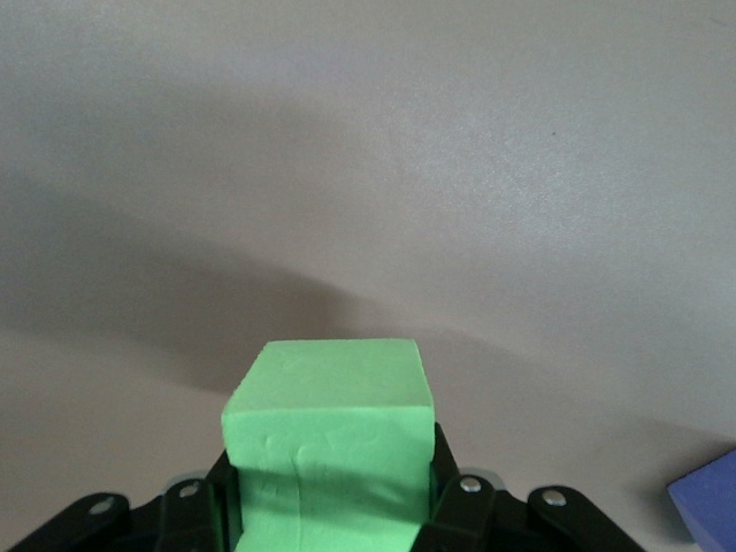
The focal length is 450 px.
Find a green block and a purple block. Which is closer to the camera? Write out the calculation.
Green block: at (328, 420), depth ≈ 11.9 cm
Purple block: at (704, 495), depth ≈ 26.3 cm
Compare the depths: 11.9 < 26.3
Closer: green block
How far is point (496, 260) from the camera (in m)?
0.227
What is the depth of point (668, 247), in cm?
23.1
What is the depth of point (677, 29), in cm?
20.0
